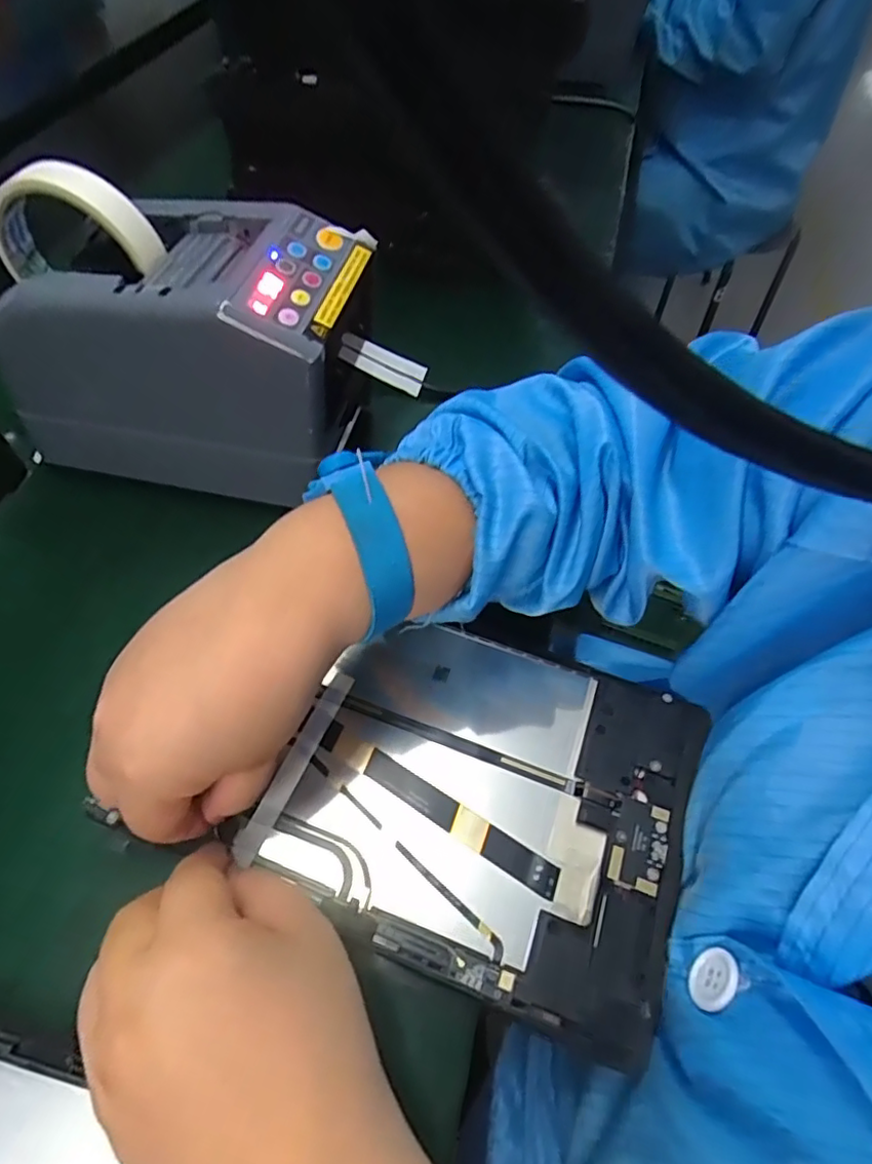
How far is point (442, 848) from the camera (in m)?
0.267
